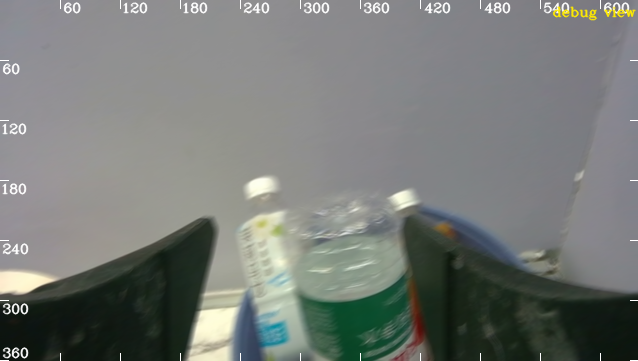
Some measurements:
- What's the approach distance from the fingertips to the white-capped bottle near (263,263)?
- 4.1 cm.
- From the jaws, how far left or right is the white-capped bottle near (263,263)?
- It comes to 4.1 cm left.
